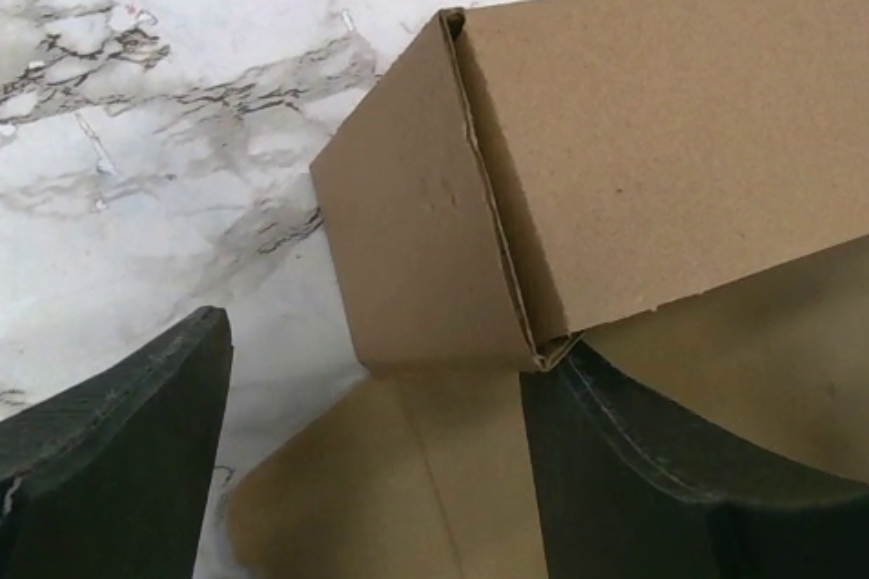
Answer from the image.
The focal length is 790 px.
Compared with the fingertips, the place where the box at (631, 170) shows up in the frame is higher.
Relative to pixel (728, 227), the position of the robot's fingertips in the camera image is lower.
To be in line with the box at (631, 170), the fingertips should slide 1.6 inches right.
